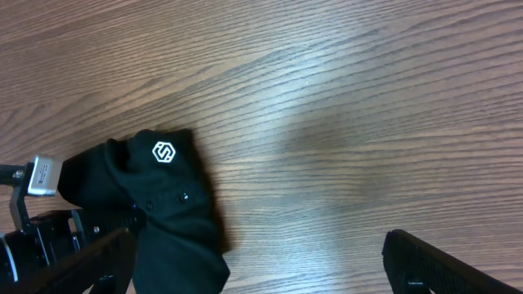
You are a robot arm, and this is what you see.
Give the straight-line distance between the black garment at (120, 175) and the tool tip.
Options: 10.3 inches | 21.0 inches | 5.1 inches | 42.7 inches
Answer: 10.3 inches
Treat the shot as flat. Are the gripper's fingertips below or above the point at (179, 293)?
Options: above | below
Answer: above
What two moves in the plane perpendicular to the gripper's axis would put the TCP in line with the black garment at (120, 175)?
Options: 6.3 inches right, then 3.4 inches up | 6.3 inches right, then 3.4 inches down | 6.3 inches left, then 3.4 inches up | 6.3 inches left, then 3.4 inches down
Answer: 6.3 inches left, then 3.4 inches down
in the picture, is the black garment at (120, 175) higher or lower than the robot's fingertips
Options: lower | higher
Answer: higher
